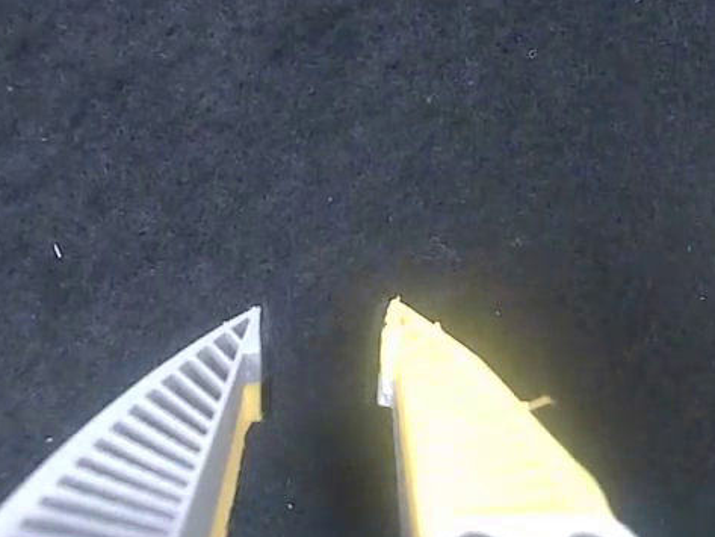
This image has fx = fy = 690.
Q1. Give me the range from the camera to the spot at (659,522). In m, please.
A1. 0.183 meters

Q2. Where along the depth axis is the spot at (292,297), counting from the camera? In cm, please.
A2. 17.1 centimeters

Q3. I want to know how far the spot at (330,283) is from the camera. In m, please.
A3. 0.173 meters

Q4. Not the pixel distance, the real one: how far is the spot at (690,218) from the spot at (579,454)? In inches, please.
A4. 2.8 inches

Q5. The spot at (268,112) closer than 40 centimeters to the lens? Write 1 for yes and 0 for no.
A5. 1

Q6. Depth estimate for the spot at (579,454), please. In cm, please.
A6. 18.1 centimeters

